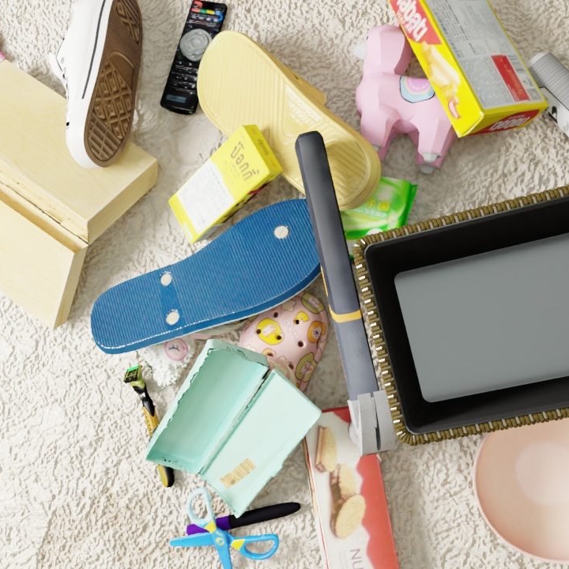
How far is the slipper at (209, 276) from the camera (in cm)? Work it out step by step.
Edge pixels: (95, 343), (314, 234)
Actual size parallel to the image plane ≈ 26.8 cm
Size in the image = √((314 - 95)² + (343 - 234)²) = 245 px
Focal length ≈ 730 px
Distance from the camera = focal length · actual size / size in the image = 730 · 26.8 / 245 = 79.9 cm
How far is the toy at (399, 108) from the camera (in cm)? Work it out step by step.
Edge pixels: (369, 32), (440, 165)
Actual size parallel to the image plane ≈ 16.2 cm
Size in the image = √((440 - 369)² + (165 - 32)²) = 151 px
Distance from the camera = focal length · actual size / size in the image = 730 · 16.2 / 151 = 78.3 cm
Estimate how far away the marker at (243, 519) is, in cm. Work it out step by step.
Edge pixels: (186, 532), (300, 505)
Actual size parallel to the image plane ≈ 13.1 cm
Size in the image = √((300 - 186)² + (532 - 505)²) = 117 px
Distance from the camera = focal length · actual size / size in the image = 730 · 13.1 / 117 = 81.7 cm
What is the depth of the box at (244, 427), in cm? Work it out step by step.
Edge pixels: (264, 355), (189, 473)
Actual size parallel to the image plane ≈ 14.7 cm
Size in the image = √((264 - 189)² + (473 - 355)²) = 140 px
Distance from the camera = focal length · actual size / size in the image = 730 · 14.7 / 140 = 76.7 cm
